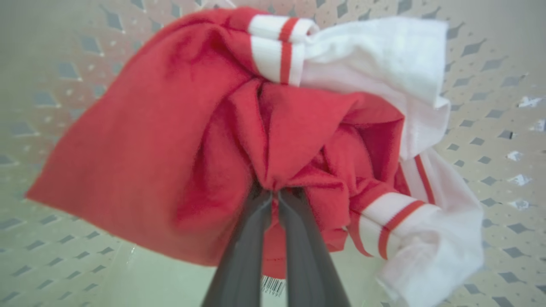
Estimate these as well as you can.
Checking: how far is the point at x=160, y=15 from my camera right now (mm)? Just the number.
169

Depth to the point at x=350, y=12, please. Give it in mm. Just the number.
197

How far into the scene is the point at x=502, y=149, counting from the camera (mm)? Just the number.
176

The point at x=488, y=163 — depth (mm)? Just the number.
179

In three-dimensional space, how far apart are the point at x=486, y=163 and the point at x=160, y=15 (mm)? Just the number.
310

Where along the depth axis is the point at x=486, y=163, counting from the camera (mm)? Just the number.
180

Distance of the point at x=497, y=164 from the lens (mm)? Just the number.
178

